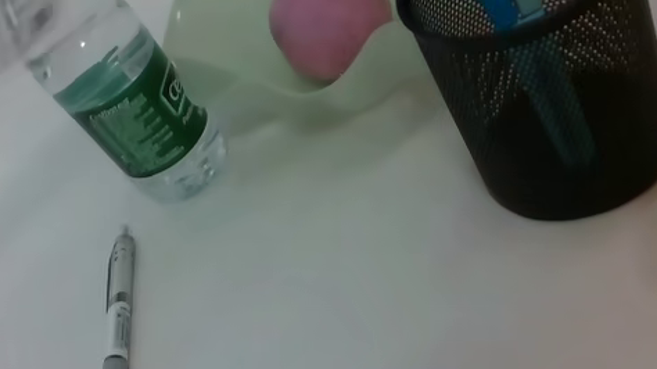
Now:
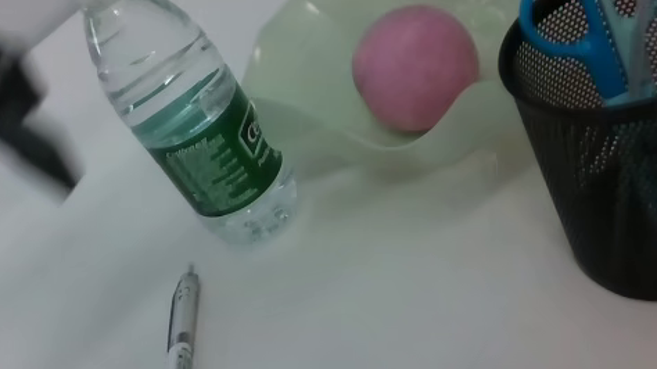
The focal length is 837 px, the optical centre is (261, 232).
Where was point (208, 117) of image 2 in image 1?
[129, 77]
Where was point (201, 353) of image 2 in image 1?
[140, 309]
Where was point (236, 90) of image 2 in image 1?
[154, 49]
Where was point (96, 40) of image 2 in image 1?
[10, 9]
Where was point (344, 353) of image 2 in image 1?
[276, 296]
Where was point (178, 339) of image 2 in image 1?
[116, 298]
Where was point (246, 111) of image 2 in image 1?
[165, 70]
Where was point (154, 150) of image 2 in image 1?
[77, 114]
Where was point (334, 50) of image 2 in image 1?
[253, 6]
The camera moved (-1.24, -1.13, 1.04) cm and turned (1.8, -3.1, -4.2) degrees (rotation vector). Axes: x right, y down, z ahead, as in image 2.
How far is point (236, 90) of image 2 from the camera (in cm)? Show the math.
Match in image 1: (154, 49)
Lens distortion: small
With the camera's turn undone = (154, 49) rotated by (-1.8, 3.1, 4.2) degrees = (213, 72)
Parallax in x = 213 - 236 = -23 px
Pixels from centre = 213 - 261 = -48 px
Depth = (focal length * move right - pixels from centre * move ahead) / parallax = (837 * (-1.24) - (-48) * 1.04) / (-23) = (-1037.88 - (-49.92)) / (-23) = -987.96 / (-23) = 43.0 cm
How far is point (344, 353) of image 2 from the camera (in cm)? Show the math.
Match in image 1: (276, 296)
Lens distortion: small
With the camera's turn undone = (276, 296) rotated by (-1.8, 3.1, 4.2) degrees = (316, 325)
Parallax in x = 316 - 344 = -28 px
Pixels from centre = 316 - 261 = 55 px
Depth = (focal length * move right - pixels from centre * move ahead) / parallax = (837 * (-1.24) - 55 * 1.04) / (-28) = (-1037.88 - 57.2) / (-28) = -1095.08 / (-28) = 39.1 cm
